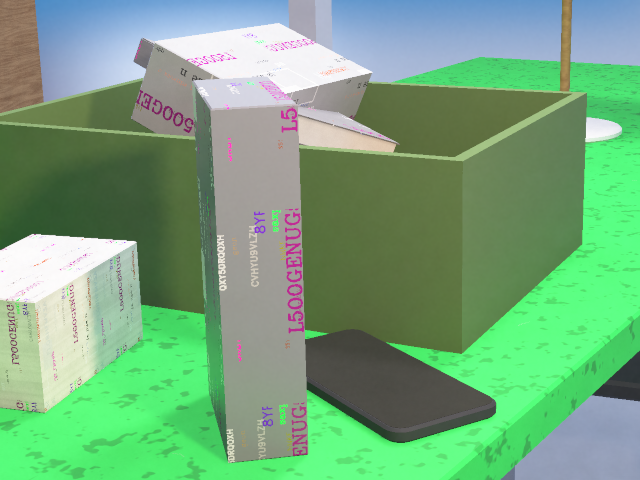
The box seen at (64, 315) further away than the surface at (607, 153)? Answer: no
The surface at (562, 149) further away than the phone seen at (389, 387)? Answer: yes
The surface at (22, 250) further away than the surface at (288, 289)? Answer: yes
